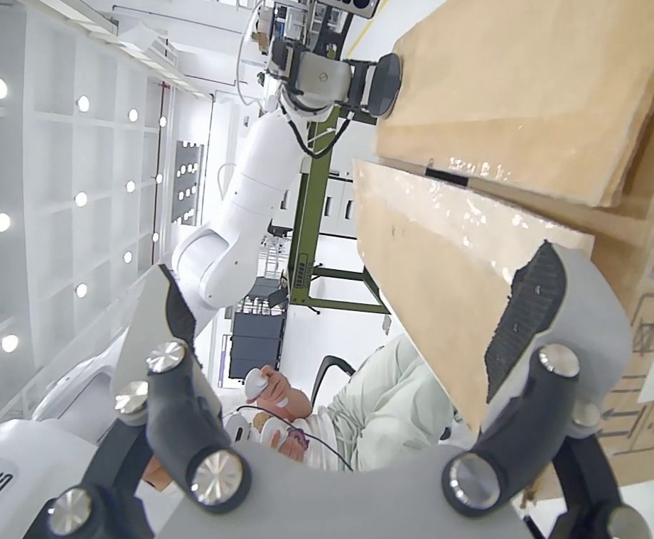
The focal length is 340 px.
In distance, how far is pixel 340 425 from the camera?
2.986 ft

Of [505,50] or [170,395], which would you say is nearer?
[170,395]

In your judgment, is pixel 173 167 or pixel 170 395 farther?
pixel 173 167

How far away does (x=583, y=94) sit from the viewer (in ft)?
0.34

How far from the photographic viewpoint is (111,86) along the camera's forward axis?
5195mm

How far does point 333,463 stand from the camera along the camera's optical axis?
81.6cm

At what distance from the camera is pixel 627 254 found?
0.307 feet

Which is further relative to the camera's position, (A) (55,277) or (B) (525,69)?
(A) (55,277)

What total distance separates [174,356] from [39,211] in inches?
223.22

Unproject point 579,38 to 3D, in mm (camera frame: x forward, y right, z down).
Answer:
(104, 91, -84)

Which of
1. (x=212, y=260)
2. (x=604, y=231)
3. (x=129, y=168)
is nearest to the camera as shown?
(x=604, y=231)

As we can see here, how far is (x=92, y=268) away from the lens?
541.1 cm

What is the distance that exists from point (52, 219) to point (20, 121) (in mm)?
1240

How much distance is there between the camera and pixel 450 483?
54 millimetres

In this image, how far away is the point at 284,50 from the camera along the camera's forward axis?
0.29m

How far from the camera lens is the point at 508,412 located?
0.208ft

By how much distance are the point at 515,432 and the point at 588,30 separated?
0.13 m

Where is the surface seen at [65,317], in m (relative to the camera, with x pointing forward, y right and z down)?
(5.042, -3.708, 0.670)

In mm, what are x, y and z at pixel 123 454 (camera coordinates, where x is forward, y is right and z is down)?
(77, -44, 40)

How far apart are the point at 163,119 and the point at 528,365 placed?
750.0cm

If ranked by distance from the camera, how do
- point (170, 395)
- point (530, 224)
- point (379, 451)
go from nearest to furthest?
1. point (170, 395)
2. point (530, 224)
3. point (379, 451)

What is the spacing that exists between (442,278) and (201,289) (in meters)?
0.39

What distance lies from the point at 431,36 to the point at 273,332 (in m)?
4.98
